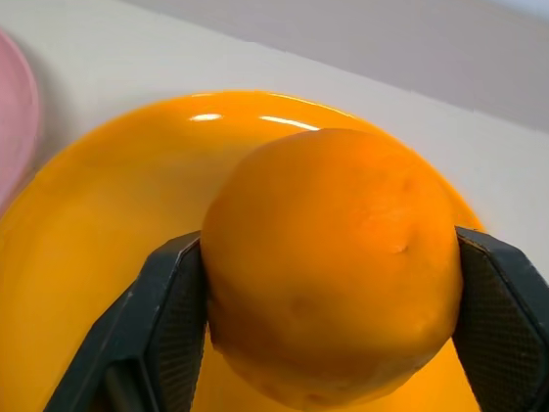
I want to know how far the spot at (73, 109) is from the camera. Measure in centimetres. Leave out the unit.
=> 18.7
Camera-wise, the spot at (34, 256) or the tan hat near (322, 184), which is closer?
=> no tan hat in this image
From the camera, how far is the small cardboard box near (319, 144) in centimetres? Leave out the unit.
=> no small cardboard box in view
Depth of the spot at (448, 274) from the viewer in centimetres? Leave out the unit.
=> 7.7
Is the gap between the camera and the lumpy yellow-orange fruit near (334, 263) smaller than 4.7 cm? Answer yes or no.
=> no
